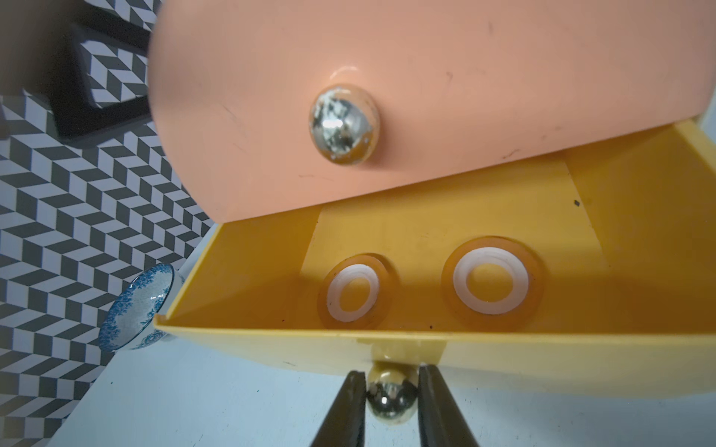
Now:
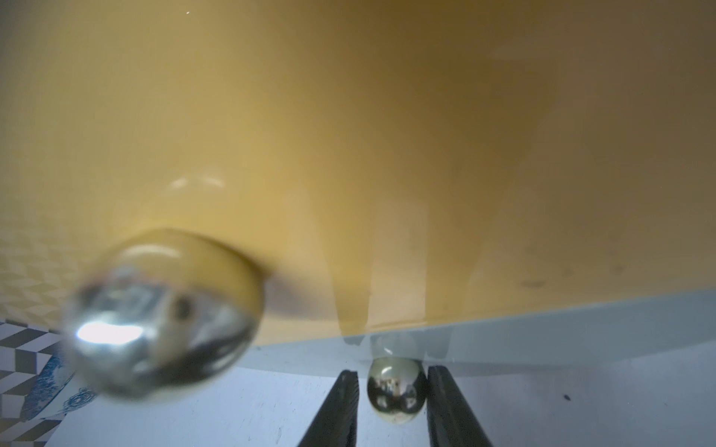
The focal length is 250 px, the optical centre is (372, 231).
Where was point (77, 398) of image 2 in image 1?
[148, 337]
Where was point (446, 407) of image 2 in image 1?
on the gripper
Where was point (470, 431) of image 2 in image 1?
on the gripper
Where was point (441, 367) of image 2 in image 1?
on the gripper
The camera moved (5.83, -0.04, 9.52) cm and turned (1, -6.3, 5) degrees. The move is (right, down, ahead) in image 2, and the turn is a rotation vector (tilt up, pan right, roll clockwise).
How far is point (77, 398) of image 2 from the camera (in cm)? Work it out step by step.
In image 1: (148, 337)
Lens distortion: small, but non-square pixels can throw off triangulation
Depth by eye ≈ 25.3 cm
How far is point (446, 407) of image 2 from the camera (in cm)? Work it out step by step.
In image 1: it moves with the camera, so can't triangulate
Depth by eye ≈ 6.9 cm
